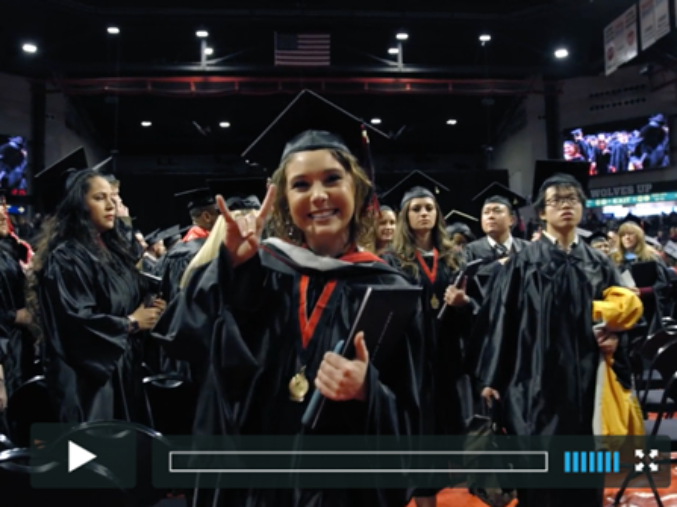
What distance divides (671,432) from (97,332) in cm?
338

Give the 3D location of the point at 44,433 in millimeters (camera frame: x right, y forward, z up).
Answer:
(-1531, 3397, -939)

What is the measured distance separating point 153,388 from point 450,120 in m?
22.6

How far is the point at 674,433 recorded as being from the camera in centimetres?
387

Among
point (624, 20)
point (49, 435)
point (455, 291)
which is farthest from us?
point (624, 20)

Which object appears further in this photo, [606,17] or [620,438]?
[606,17]

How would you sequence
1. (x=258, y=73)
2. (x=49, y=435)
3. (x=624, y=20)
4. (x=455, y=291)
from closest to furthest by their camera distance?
1. (x=49, y=435)
2. (x=455, y=291)
3. (x=624, y=20)
4. (x=258, y=73)

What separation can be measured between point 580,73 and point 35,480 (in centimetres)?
2311

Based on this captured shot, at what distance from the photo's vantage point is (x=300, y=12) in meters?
17.8

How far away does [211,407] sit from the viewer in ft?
5.61

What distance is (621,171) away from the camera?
22701 millimetres

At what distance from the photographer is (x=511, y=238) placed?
19.1ft

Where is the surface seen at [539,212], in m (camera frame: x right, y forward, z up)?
(1.30, 4.15, 0.26)

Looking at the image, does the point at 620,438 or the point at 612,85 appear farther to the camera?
the point at 612,85

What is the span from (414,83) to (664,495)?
1666 cm

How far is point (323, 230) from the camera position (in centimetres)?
176

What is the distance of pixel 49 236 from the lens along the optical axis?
3.61 m

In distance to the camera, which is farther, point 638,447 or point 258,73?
point 258,73

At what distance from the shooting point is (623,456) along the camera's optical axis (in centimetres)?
357

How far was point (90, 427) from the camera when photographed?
230 centimetres

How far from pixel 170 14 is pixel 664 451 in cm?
1724

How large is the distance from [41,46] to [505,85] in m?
13.9

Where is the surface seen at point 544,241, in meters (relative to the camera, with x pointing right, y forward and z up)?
(1.19, 3.72, 0.07)
